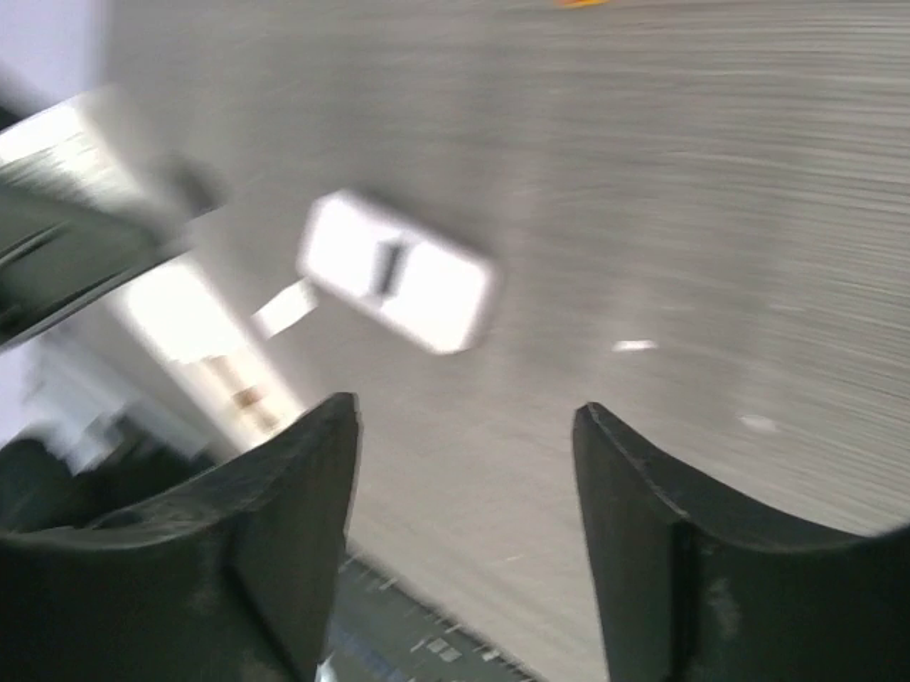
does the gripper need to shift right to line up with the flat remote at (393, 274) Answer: No.
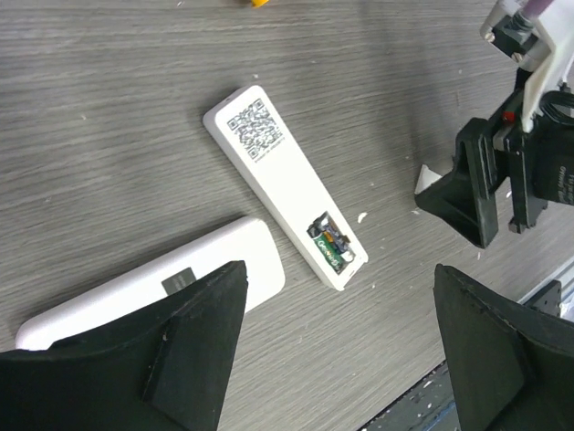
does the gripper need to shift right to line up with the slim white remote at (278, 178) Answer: No.
